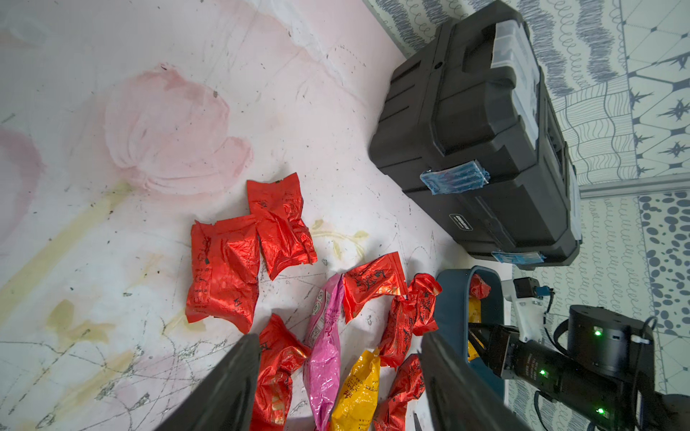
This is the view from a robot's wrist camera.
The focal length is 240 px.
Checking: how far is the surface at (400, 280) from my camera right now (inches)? 12.8in
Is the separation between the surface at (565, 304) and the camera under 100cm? yep
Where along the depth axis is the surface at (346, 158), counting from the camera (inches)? 13.4in
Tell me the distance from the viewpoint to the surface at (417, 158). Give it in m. 0.314m
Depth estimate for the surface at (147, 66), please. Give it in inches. 8.1in
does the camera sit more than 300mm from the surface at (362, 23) yep
